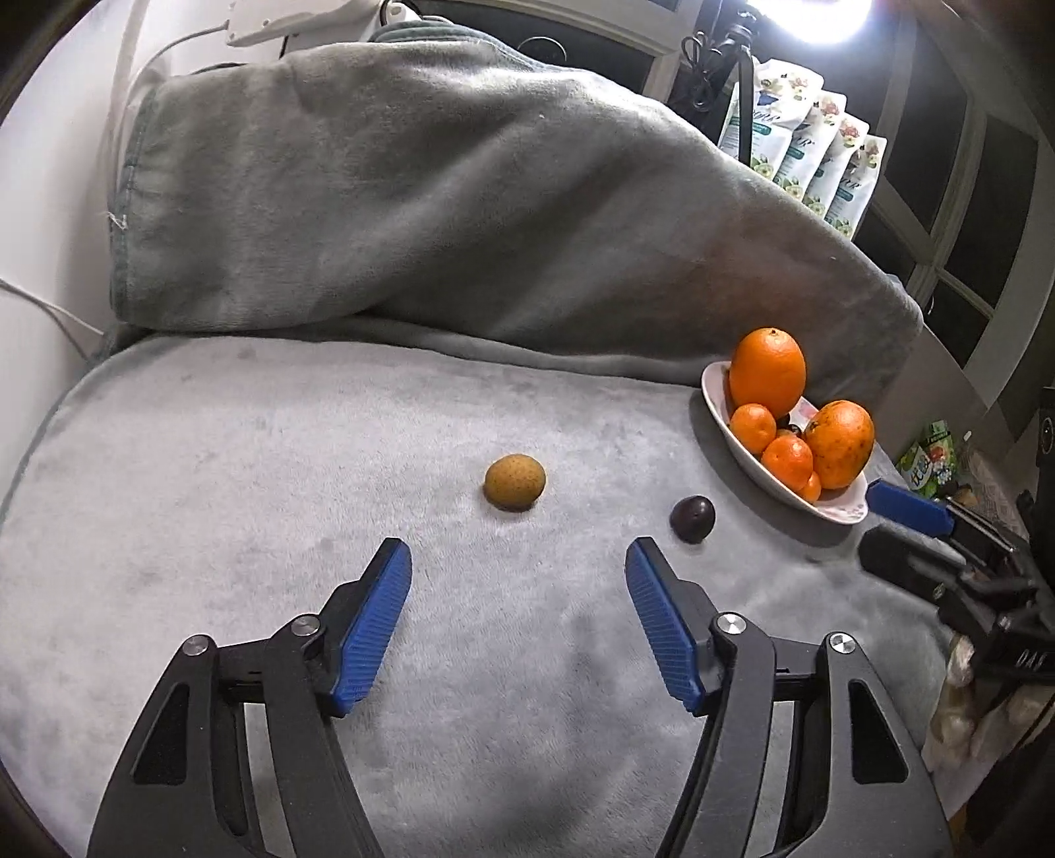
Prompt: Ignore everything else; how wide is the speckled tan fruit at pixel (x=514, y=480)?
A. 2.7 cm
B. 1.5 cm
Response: A

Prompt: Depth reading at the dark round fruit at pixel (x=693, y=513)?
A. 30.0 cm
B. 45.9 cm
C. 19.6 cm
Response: C

